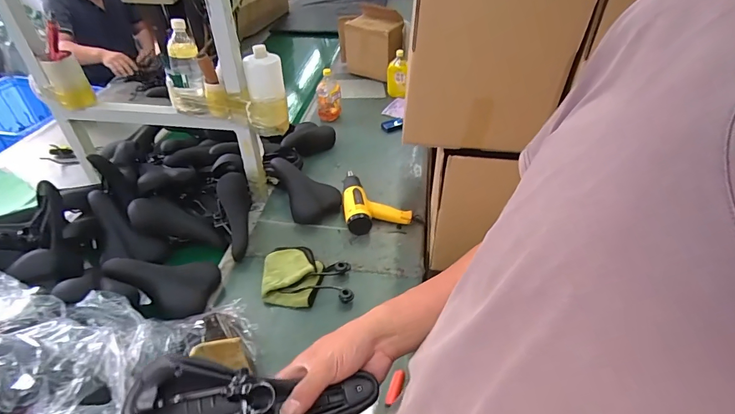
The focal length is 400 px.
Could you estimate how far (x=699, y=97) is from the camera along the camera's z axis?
7.44 inches

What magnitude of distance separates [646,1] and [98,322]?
0.948 meters

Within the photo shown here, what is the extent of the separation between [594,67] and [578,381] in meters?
0.229

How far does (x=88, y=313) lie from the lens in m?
0.775

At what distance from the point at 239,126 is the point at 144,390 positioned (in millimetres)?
787

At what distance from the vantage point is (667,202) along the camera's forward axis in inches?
7.02

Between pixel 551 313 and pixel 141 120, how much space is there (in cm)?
120.6

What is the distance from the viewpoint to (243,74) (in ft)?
3.218

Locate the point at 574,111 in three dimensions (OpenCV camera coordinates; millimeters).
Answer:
(160, -74, 306)

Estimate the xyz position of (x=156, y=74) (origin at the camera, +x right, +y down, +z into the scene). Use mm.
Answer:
(-964, -603, 1815)

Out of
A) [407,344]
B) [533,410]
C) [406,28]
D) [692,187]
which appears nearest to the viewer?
[692,187]

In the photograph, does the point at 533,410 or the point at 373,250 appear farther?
the point at 373,250

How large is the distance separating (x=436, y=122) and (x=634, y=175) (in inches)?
25.29

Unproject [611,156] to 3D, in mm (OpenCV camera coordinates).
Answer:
(138, -29, 225)

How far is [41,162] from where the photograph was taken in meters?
1.396

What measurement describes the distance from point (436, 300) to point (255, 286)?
26.10 inches

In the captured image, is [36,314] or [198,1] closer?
[36,314]

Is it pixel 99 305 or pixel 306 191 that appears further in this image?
pixel 306 191

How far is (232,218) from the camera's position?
1.088m

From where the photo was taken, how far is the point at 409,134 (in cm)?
84.1

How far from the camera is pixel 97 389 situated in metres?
0.562

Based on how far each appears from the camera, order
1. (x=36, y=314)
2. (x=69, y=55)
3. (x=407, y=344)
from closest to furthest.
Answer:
1. (x=407, y=344)
2. (x=36, y=314)
3. (x=69, y=55)

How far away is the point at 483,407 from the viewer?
0.804 feet
